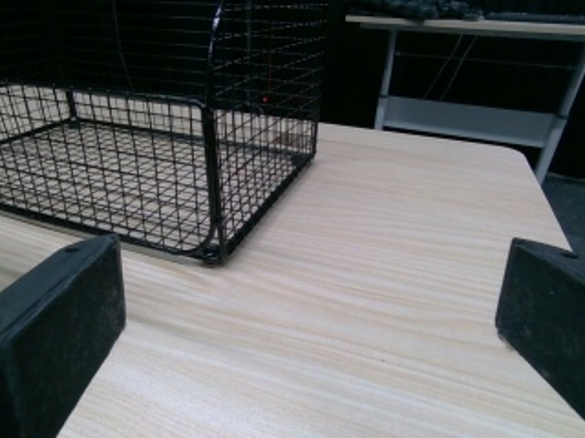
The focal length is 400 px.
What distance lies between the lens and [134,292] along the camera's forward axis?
0.747ft

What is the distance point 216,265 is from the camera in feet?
0.835

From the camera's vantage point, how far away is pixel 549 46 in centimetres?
173.8

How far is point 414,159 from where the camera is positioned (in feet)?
1.435

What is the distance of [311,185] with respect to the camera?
36.8cm

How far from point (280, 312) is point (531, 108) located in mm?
2042

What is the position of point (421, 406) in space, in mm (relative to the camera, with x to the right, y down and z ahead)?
(56, 82, 178)

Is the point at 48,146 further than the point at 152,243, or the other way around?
the point at 48,146

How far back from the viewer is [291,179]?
0.353 meters

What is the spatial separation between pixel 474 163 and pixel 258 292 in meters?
0.315

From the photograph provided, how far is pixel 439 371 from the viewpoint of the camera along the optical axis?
194 millimetres

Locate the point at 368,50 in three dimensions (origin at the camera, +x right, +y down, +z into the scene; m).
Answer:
(0.354, -0.796, 1.887)

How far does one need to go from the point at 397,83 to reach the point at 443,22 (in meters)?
0.602

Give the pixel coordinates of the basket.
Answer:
(110, 137)

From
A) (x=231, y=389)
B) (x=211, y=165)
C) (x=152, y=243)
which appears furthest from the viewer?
(x=152, y=243)

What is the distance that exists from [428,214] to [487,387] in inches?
6.56

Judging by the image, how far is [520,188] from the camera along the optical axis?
38.6 centimetres

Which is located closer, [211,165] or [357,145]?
[211,165]
